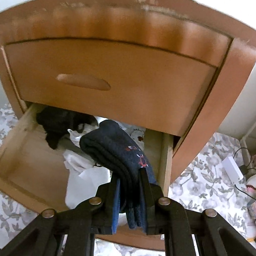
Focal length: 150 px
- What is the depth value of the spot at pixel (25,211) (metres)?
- Looks like 0.360 m.
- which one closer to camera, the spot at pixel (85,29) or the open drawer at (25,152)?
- The spot at pixel (85,29) is nearer the lens.
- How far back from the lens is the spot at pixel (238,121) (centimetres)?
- Roughly 61.0 cm.
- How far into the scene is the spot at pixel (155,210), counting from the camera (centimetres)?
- 6.9 cm.
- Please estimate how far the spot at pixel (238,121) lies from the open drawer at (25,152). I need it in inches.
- 33.8 in or so.
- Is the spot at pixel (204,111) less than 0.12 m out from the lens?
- no
